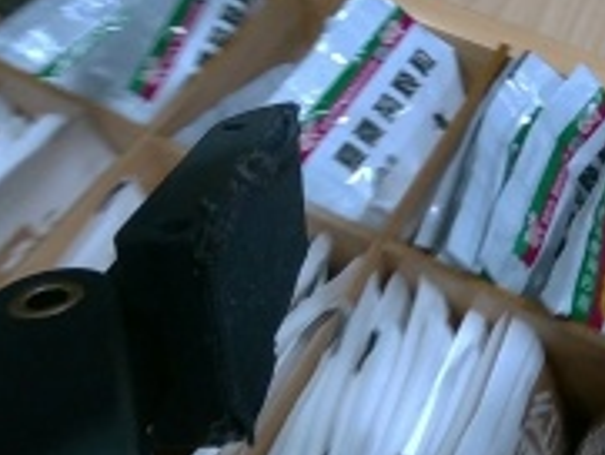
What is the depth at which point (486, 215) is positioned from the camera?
0.539ft

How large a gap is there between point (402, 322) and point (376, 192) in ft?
0.14

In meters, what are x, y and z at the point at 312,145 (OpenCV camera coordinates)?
(0.003, -0.021, 0.190)

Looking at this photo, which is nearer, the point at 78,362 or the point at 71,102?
the point at 78,362

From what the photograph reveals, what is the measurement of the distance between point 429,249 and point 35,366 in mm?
111

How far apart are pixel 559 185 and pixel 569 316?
1.56 inches

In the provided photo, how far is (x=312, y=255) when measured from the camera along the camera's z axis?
0.567ft

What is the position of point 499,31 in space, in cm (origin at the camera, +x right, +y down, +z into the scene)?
(5.6, -5.6, 19.8)

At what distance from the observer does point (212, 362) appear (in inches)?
3.19

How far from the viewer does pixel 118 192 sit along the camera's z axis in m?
0.19

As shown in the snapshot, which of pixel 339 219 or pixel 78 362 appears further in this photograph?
pixel 339 219

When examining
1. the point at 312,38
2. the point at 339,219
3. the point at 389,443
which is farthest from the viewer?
the point at 312,38

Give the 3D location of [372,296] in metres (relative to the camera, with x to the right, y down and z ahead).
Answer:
(0.016, 0.015, 0.162)

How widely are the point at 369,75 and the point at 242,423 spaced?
0.422 ft

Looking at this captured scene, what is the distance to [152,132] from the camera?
0.20 m

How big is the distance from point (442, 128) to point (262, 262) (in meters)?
0.12

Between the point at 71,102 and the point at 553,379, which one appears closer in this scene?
the point at 553,379

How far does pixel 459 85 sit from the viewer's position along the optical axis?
0.665ft

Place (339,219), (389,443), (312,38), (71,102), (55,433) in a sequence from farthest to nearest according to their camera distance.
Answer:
(312,38)
(71,102)
(339,219)
(389,443)
(55,433)

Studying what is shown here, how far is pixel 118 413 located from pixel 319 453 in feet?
0.30

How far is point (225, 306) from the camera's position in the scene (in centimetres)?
8.1

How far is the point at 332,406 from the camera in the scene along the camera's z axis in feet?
0.49

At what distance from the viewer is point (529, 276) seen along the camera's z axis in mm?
163
